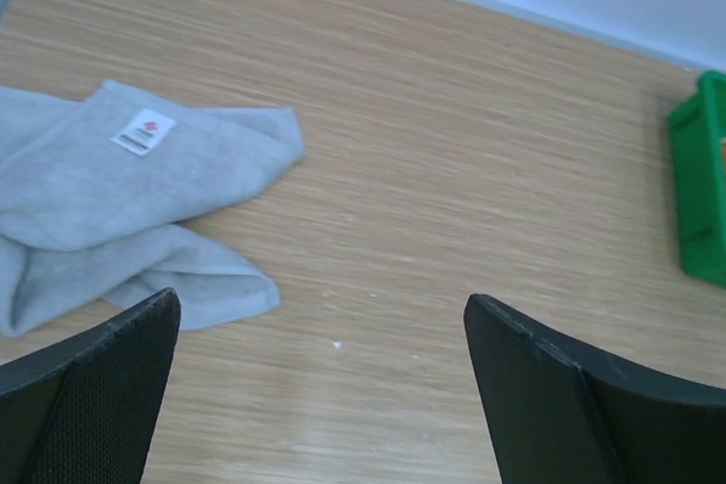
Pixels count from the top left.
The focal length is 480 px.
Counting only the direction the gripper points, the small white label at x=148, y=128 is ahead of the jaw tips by 0.253 m.
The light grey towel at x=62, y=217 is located 0.260 m from the end effector's fingertips.
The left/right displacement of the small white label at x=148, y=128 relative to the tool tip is 0.154 m left.
